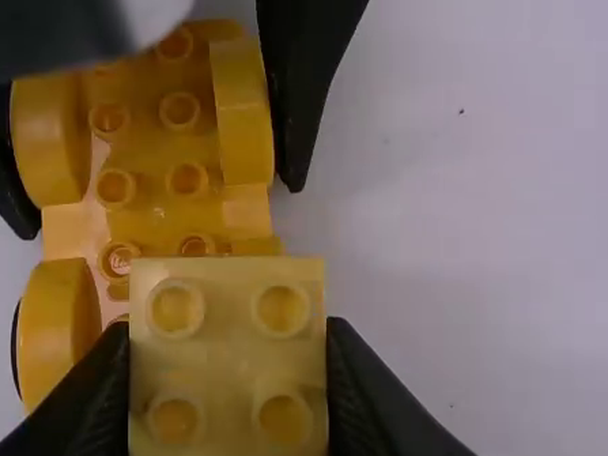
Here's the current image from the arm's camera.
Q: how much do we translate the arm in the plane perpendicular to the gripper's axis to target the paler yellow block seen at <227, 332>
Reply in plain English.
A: Correction is 0.1 cm to the left and 0.8 cm up.
